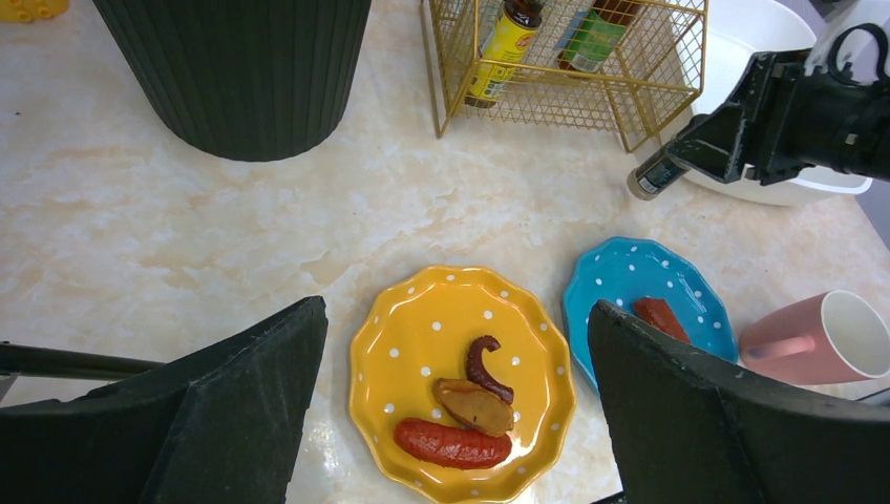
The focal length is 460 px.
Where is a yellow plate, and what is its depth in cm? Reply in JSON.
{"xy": [452, 305], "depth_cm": 41.0}
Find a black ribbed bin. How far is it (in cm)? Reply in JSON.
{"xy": [242, 63], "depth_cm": 30.6}
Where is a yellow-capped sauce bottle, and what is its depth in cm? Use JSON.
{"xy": [508, 41], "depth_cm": 40.2}
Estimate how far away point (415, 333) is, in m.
0.390
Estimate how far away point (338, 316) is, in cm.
38.6
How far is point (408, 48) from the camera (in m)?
0.538
